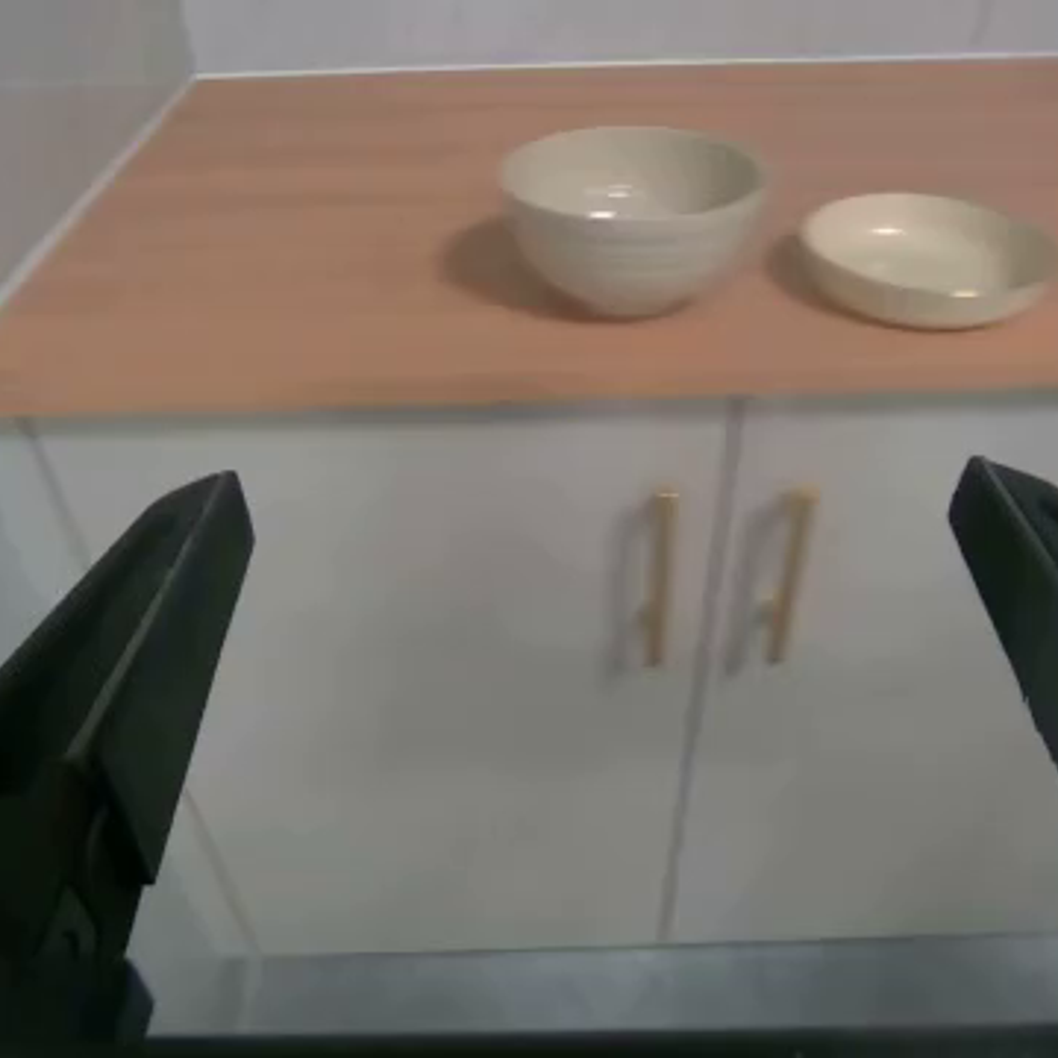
Looking from the brass handle in the image, is the bowl at (665,245) up or down? -> Up.
Is a gripper opening of 20 cm too small to fit around the bowl at (665,245)? -> No.
Determine whether the brass handle must move left or right to become horizontally centred in the image. -> Left.
